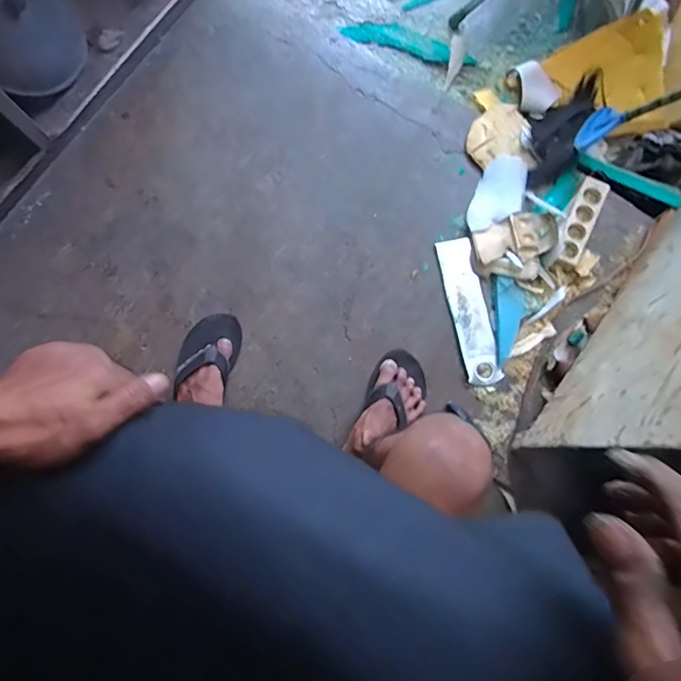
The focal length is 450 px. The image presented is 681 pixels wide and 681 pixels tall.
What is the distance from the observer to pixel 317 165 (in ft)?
3.210

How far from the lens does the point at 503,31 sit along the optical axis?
1.202m

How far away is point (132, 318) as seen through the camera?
914mm

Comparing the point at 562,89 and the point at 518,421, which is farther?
the point at 562,89

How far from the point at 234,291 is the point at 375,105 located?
531 millimetres

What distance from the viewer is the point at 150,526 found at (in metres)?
0.375

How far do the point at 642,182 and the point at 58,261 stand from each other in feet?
4.185

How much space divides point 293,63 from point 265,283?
1.751 ft

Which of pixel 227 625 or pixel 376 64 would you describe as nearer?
pixel 227 625

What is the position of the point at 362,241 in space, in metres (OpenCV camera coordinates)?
(0.047, -0.212, 0.953)

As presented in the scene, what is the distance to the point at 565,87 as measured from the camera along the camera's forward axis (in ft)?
3.472

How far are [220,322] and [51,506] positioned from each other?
22.80 inches

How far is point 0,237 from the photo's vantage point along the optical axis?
0.942 meters

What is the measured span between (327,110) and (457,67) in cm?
42.5

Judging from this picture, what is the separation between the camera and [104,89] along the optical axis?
38.87 inches

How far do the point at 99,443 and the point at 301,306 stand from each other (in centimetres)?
65.0

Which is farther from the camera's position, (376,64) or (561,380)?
(376,64)

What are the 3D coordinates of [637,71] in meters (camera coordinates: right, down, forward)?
(0.667, -0.603, 0.999)

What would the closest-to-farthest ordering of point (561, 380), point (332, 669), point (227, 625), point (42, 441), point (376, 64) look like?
1. point (42, 441)
2. point (332, 669)
3. point (227, 625)
4. point (561, 380)
5. point (376, 64)

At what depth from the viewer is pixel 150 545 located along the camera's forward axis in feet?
1.217

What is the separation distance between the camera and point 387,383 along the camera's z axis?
2.757 feet

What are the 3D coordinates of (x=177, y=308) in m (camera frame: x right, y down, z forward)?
(-0.340, -0.067, 0.925)

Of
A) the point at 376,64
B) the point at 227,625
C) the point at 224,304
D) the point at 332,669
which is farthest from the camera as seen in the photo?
the point at 376,64
